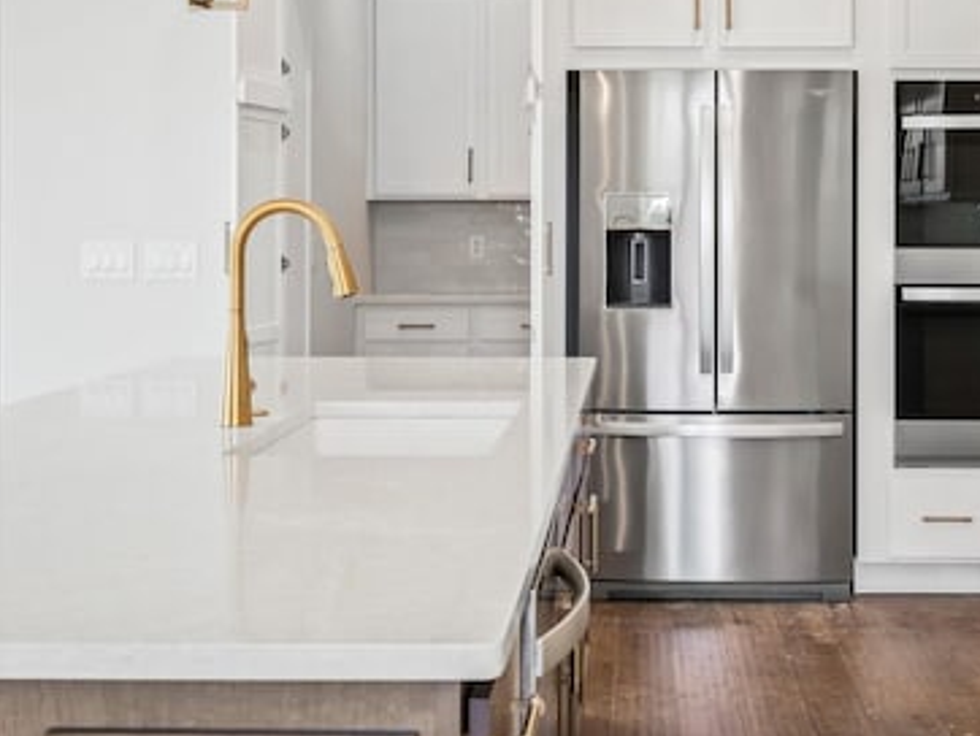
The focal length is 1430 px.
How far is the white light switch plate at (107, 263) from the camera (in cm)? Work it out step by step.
Endpoints: (78, 261), (136, 261)
Actual span ≈ 18.2 cm
Span in pixels = 136 - 78 = 58 px
Depth = focal length * actual span / span in pixels = 1430 * 18.2 / 58 = 448.7 cm
